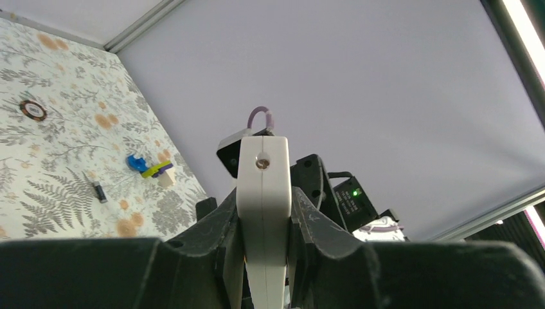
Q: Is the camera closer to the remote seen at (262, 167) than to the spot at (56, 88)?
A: yes
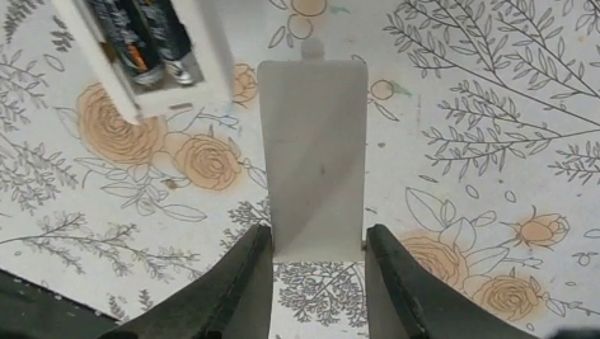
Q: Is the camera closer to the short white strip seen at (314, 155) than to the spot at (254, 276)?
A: no
